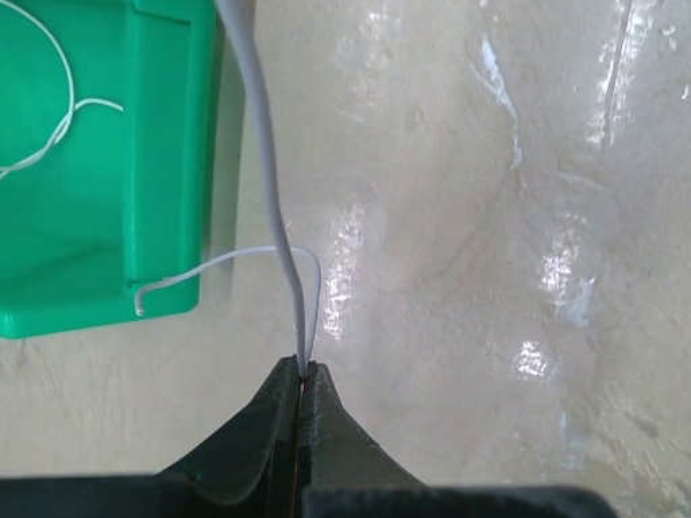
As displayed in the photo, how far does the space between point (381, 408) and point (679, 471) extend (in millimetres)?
124

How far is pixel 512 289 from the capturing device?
20.7 cm

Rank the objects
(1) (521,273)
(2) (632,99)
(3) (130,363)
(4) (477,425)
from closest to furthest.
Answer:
(2) (632,99), (1) (521,273), (4) (477,425), (3) (130,363)

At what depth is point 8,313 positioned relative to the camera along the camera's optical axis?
16.6cm

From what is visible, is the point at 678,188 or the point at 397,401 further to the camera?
the point at 397,401

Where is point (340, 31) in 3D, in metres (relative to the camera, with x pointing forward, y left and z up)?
(0.196, 0.002, 0.083)

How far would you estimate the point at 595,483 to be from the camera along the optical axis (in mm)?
221

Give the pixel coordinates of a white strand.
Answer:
[277, 211]

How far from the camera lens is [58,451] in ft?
0.929

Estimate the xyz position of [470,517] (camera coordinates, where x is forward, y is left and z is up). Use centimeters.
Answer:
(3.2, -0.8, -1.6)

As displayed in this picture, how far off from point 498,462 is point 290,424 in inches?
6.51

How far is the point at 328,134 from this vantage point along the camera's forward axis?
0.678 feet

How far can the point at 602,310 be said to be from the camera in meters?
0.202

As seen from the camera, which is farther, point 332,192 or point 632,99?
point 332,192

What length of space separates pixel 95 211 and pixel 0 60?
7.4 cm

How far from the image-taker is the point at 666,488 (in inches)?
8.46

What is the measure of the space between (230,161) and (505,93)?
4.32 inches

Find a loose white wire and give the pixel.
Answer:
(2, 169)

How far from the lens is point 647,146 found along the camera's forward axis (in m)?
0.185
